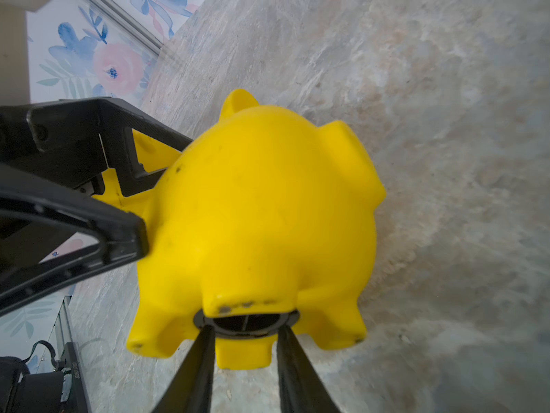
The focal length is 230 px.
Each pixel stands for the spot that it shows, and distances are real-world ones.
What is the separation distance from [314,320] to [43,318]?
2.554ft

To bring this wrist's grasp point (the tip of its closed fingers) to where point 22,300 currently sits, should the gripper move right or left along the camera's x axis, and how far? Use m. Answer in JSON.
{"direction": "left", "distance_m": 0.081}

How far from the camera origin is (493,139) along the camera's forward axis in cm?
11.9

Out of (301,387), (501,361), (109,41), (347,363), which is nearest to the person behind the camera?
(301,387)

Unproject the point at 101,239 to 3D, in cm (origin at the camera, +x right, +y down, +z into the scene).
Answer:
(-6.0, 1.1, 7.4)

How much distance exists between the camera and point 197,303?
0.08 meters

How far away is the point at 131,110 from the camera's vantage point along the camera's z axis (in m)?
0.14

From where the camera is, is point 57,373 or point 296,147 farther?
point 57,373

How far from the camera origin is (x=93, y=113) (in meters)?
0.14

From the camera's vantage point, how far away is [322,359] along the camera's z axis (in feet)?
0.44

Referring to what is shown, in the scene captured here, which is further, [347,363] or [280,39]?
[280,39]

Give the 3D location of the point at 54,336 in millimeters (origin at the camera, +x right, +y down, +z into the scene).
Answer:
(-526, 291, 492)

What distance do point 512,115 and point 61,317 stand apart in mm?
794

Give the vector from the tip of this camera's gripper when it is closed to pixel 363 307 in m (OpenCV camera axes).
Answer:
(0.057, 0.000, 0.035)

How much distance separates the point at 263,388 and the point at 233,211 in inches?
5.17

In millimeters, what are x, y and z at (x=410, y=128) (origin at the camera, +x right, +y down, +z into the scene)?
(76, -41, 143)

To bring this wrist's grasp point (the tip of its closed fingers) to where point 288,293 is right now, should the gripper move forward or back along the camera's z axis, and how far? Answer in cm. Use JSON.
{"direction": "back", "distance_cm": 2.2}

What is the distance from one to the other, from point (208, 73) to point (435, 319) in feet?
1.28

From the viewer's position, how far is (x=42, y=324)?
1.726ft

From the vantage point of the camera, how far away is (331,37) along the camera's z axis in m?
0.20

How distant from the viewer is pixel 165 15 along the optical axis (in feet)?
1.93

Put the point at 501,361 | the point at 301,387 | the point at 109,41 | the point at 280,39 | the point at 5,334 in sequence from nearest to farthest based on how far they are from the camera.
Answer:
the point at 301,387
the point at 501,361
the point at 280,39
the point at 5,334
the point at 109,41

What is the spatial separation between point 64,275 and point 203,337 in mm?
56

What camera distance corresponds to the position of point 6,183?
2.38 inches

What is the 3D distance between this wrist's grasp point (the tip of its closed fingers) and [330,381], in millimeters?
64

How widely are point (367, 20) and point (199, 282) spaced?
0.697ft
